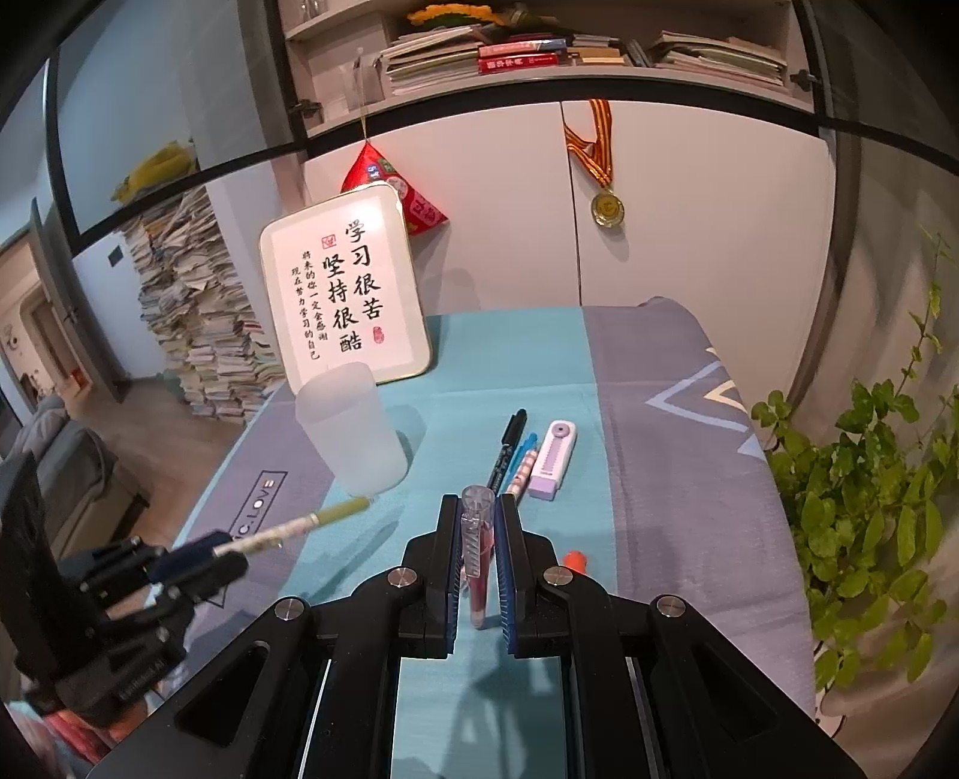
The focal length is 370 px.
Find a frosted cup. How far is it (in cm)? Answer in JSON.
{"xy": [341, 414], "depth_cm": 25.4}
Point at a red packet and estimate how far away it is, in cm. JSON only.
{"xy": [371, 166], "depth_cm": 51.4}
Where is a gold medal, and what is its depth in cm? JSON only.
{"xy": [607, 207], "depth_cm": 52.6}
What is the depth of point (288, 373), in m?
0.431
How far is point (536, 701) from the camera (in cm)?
16.7
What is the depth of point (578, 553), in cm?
23.3
